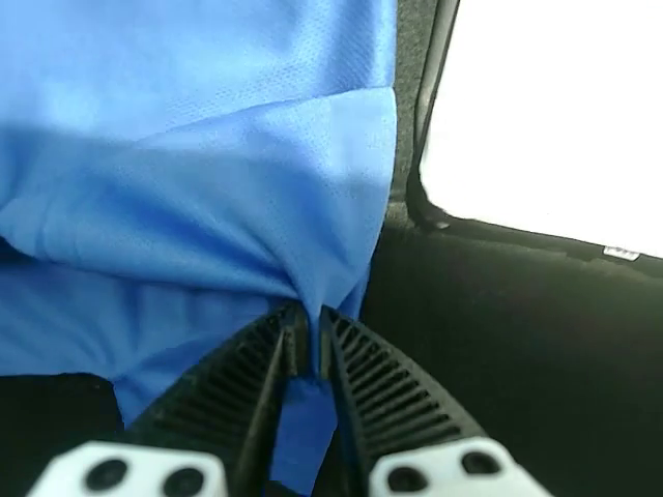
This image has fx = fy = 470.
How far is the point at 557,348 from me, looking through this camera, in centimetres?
24cm.
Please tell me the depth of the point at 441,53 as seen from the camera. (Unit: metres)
0.19m.
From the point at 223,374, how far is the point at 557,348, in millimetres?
202mm.
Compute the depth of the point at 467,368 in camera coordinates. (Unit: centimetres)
25cm.
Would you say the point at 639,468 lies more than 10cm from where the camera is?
Yep.
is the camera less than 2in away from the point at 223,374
Nope.
